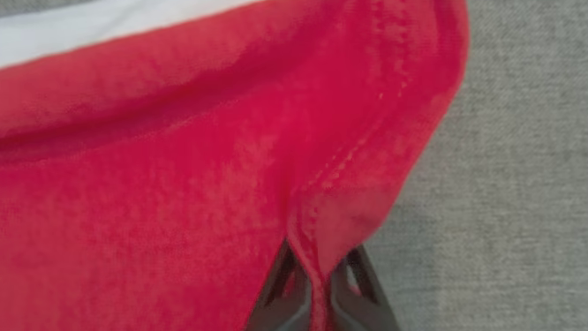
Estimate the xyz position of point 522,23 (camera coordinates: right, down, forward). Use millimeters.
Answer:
(61, -38, 117)

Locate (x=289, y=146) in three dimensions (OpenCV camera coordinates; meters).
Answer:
(-0.001, -0.005, 0.111)

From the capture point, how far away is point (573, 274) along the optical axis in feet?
0.344

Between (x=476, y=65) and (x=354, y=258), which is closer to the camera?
(x=354, y=258)

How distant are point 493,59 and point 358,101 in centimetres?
3.8

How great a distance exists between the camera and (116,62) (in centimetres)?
11.4

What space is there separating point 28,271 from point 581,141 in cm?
14.5

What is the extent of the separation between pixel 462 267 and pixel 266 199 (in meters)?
0.051

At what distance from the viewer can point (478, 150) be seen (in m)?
0.111

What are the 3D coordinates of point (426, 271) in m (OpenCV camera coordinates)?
(0.033, 0.026, 0.106)

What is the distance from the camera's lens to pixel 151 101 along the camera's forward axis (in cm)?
11.4

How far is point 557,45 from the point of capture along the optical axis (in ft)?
0.380

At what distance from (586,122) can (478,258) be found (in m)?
0.046

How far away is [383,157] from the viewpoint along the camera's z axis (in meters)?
0.106

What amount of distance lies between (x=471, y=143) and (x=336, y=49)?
0.042 m

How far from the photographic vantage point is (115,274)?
4.24 inches

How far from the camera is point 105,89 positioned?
113 mm

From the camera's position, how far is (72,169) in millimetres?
114

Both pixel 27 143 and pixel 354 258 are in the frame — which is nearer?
pixel 354 258

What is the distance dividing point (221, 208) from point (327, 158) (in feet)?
0.096
